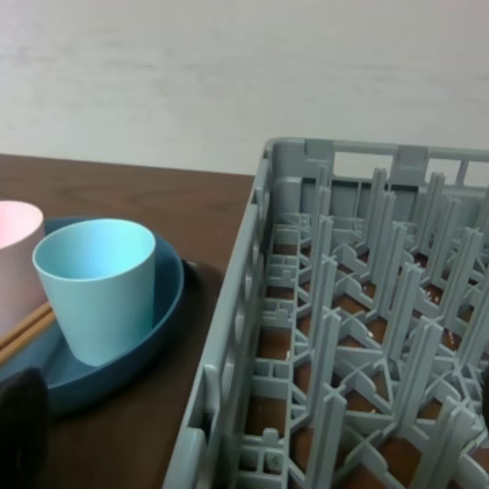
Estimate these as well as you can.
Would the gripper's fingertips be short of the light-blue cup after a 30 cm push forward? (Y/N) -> N
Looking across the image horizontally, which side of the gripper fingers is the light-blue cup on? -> left
